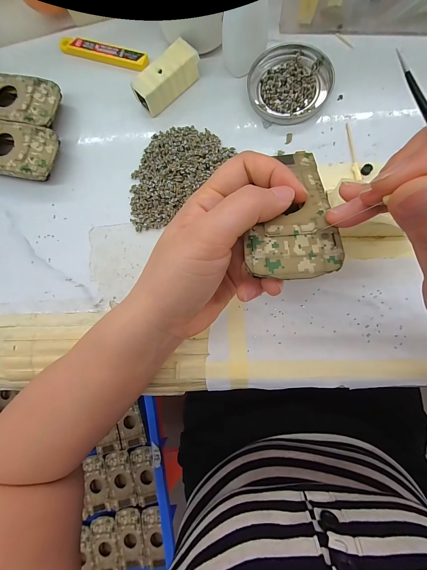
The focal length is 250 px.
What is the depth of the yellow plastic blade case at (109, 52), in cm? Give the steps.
Endpoints: (59, 43), (149, 63)
Real size ~ 9.8 cm
Apparent size = sqrt((149 - 59)**2 + (63 - 43)**2) = 92 px
Distance from the camera = focal length * real size / apparent size = 250 * 9.8 / 92 = 26.6 cm
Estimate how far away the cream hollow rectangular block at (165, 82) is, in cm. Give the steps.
Endpoints: (140, 101), (196, 51)
Real size ~ 7.5 cm
Apparent size = sqrt((196 - 140)**2 + (101 - 51)**2) = 75 px
Distance from the camera = focal length * real size / apparent size = 250 * 7.5 / 75 = 25.0 cm
